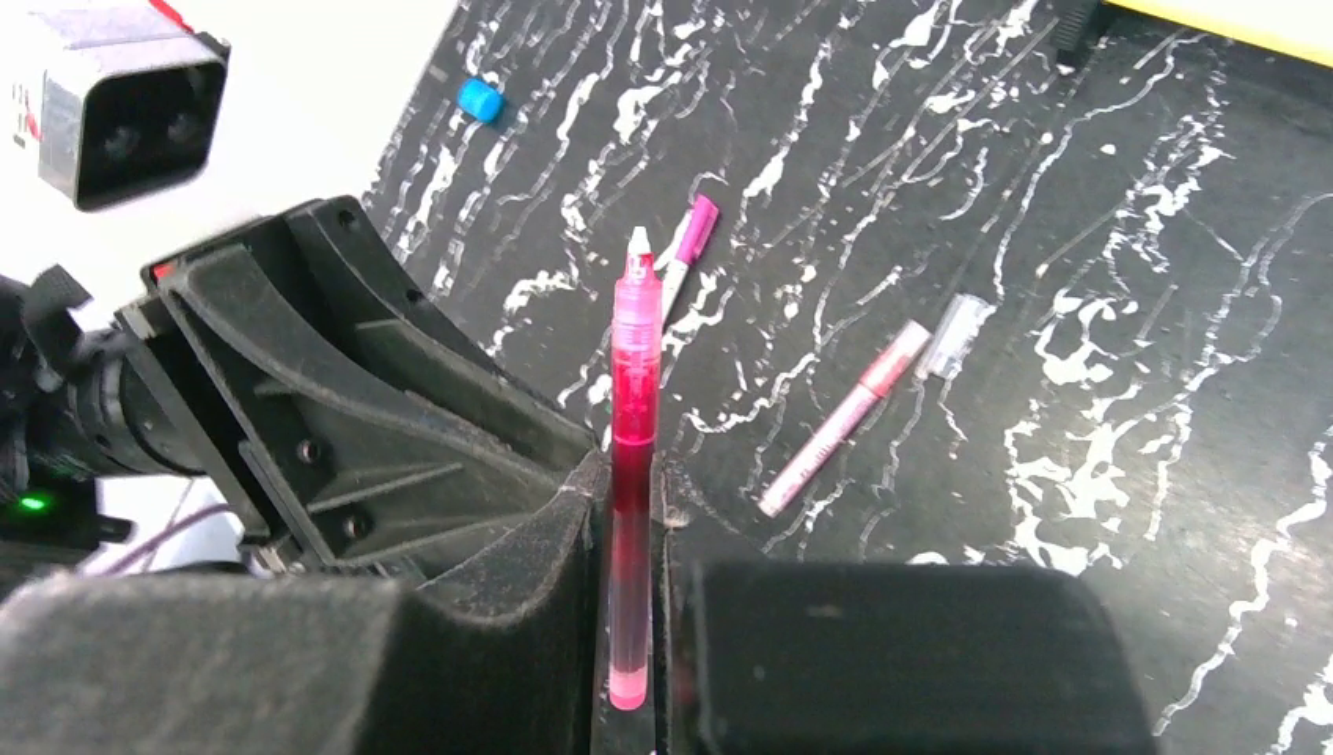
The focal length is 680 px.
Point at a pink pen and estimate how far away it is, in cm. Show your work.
Location: (876, 381)
Edges: (767, 513), (922, 327)
Span in the image = √((922 − 767)² + (513 − 327)²) = 242 px
Real span ≈ 12.0 cm
Distance from the camera = focal length × real span ÷ span in the image = 680 × 12.0 ÷ 242 = 33.7 cm
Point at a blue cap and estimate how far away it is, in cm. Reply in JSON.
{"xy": [478, 98], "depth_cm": 52.9}
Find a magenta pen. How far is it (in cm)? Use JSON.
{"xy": [706, 211], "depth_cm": 40.4}
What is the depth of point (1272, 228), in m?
0.269
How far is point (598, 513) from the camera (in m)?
0.116
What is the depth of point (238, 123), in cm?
55.4
